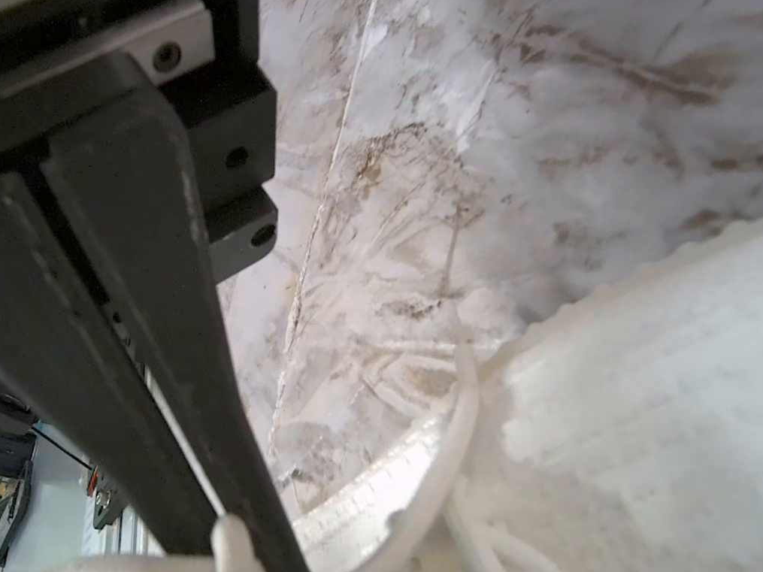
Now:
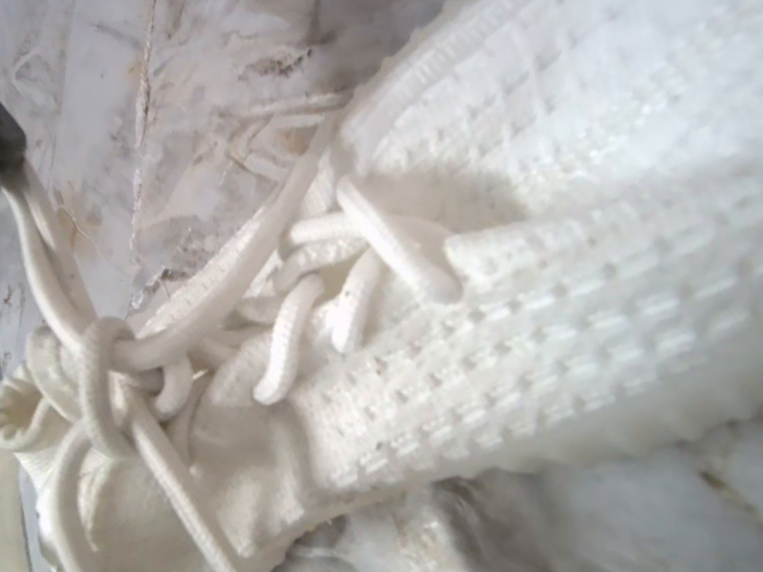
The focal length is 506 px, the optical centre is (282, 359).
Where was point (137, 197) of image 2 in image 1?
[279, 396]
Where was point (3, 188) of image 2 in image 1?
moved
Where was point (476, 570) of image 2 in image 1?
out of view
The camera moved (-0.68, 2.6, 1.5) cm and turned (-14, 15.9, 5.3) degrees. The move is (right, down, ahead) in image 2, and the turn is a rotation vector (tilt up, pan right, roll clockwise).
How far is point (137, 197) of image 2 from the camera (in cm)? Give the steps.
In image 1: (279, 396)
Lens distortion: small, but non-square pixels can throw off triangulation
Depth ≈ 21.8 cm
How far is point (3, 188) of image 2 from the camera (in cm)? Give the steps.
In image 1: it moved, so can't triangulate
Depth ≈ 9.2 cm
